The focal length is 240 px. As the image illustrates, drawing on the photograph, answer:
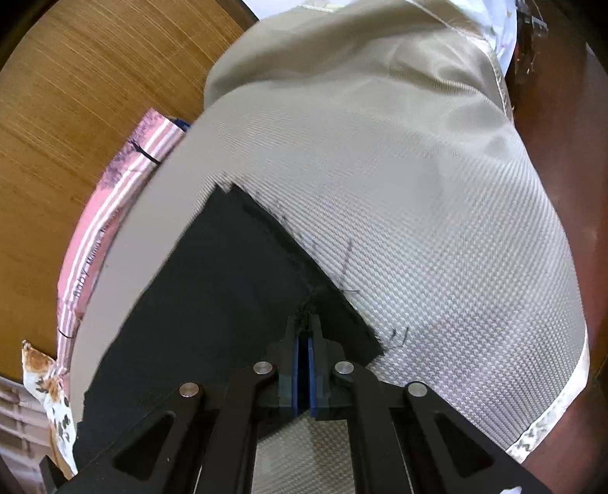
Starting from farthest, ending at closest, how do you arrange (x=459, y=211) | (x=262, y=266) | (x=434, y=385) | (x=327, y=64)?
(x=327, y=64) > (x=262, y=266) > (x=459, y=211) > (x=434, y=385)

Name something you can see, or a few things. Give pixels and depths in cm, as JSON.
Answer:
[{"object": "bed", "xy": [420, 191], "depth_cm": 12.7}, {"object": "pants", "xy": [211, 291], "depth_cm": 17.0}]

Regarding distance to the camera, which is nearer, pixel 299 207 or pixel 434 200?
pixel 434 200

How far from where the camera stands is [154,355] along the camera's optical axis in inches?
7.06

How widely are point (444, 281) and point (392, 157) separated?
9.0cm

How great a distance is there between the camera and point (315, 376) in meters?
0.07

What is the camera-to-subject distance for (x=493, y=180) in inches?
4.15

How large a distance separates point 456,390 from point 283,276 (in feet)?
0.38

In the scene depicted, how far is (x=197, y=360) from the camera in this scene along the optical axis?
0.15m

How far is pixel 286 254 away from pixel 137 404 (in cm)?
23.8

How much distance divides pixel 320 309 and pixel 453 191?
4.04 inches

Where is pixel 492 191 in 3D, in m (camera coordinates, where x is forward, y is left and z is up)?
(0.104, -0.109, 0.034)

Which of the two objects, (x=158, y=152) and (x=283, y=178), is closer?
(x=283, y=178)

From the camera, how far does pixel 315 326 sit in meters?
0.10

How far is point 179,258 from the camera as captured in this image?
211 millimetres

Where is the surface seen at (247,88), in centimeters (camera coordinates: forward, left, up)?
(37.1, 10.6, 30.2)

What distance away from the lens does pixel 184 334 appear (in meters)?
0.17

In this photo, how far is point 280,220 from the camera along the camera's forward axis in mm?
171
